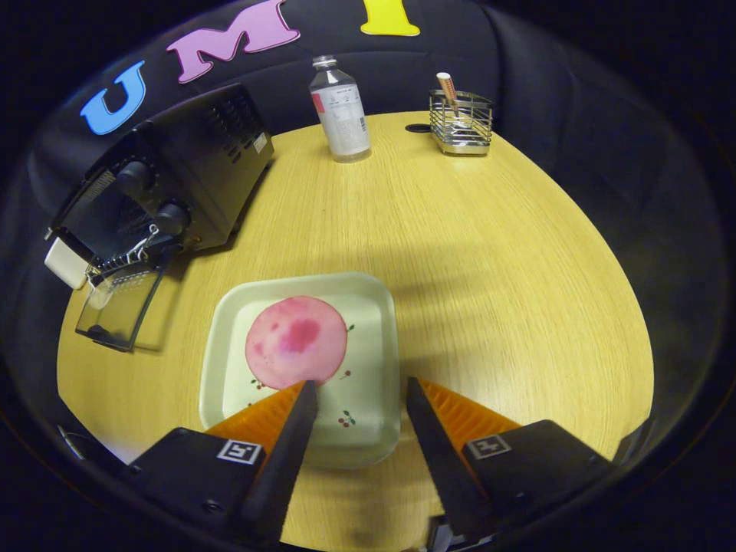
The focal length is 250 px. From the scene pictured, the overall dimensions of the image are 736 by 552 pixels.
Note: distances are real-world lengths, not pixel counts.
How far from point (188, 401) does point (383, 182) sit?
13.65 inches

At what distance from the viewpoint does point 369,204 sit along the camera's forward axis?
0.263 metres

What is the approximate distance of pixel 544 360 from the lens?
0.143 m

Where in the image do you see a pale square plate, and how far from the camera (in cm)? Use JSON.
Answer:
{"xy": [365, 399], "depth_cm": 15.4}

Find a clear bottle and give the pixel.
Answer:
(340, 111)

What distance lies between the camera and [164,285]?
0.837ft

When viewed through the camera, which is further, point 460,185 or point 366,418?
point 460,185

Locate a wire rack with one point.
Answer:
(123, 257)

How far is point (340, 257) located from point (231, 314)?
120 millimetres

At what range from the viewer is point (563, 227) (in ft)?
0.677

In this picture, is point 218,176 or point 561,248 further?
point 218,176

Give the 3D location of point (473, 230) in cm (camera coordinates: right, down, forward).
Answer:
(10.0, -5.0, 22.1)

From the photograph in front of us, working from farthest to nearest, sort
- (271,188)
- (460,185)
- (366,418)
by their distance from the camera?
(271,188), (460,185), (366,418)

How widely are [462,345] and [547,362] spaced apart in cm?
7.3

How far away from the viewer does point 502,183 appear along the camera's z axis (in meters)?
0.255

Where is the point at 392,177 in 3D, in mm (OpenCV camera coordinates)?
(31, -139, 287)

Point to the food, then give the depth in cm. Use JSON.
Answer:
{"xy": [296, 341], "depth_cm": 18.6}

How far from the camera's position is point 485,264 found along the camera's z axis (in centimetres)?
19.8

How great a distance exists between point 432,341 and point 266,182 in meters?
0.341

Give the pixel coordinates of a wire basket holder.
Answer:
(461, 123)

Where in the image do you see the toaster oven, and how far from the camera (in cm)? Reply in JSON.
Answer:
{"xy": [196, 165], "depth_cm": 18.2}

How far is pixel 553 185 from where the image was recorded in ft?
0.805

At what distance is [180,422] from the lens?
5.94 inches
